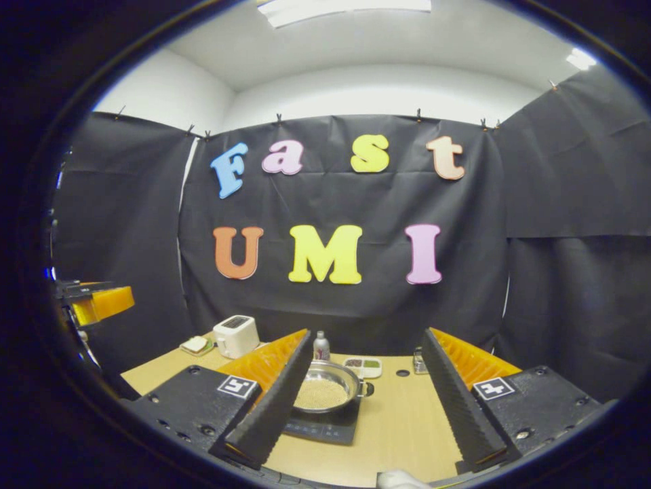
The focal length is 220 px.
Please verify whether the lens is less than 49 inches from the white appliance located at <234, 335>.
yes

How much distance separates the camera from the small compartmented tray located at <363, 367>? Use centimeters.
The small compartmented tray located at <363, 367> has a depth from the camera of 73.2 centimeters.

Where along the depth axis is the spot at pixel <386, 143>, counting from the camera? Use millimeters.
The spot at pixel <386, 143> is at a depth of 1025 millimeters.

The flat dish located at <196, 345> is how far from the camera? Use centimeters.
The range from the camera to the flat dish located at <196, 345> is 80.5 centimeters.

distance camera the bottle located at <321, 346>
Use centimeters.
Along the camera's viewing axis, the bottle located at <321, 346> is 74.5 centimeters out.

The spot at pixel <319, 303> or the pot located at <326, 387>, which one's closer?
Checking the pot located at <326, 387> against the spot at pixel <319, 303>, the one with less depth is the pot located at <326, 387>.

